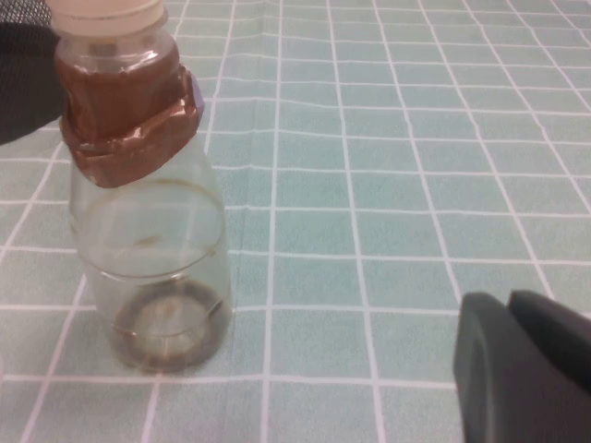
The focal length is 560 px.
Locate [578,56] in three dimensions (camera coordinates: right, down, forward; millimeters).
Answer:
(264, -163, 522)

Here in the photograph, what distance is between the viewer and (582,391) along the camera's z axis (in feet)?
0.259

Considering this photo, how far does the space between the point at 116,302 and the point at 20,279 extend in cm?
9.7

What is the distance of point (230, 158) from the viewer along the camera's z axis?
380mm

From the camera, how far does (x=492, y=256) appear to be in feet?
1.051

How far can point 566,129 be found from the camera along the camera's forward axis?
1.395ft

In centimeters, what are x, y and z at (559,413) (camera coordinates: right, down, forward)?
(3.4, 2.3, 7.2)

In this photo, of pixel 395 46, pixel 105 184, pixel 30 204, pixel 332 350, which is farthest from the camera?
pixel 395 46

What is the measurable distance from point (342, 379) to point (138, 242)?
0.113m

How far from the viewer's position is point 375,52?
1.671 ft

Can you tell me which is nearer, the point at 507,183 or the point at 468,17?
the point at 507,183

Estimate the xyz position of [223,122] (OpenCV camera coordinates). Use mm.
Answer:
(-52, -82, 412)

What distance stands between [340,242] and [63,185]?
0.176 metres

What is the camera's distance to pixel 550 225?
34.3cm

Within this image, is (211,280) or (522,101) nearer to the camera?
(211,280)

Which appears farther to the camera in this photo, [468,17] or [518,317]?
[468,17]

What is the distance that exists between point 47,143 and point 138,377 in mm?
205

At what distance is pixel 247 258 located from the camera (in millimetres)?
310

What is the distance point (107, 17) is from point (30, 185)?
0.225 meters

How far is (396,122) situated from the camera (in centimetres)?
42.3

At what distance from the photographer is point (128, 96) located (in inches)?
6.75

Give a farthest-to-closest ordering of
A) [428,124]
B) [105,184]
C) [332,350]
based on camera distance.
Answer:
[428,124], [332,350], [105,184]

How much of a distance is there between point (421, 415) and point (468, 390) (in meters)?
0.144
